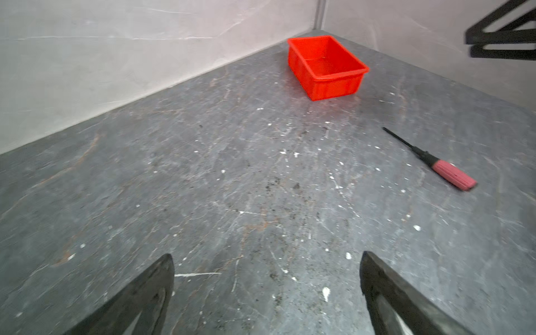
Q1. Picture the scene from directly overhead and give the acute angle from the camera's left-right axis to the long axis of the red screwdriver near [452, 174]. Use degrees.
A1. 48

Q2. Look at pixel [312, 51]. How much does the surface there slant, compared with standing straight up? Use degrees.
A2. 1

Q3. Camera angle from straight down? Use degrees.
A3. 38

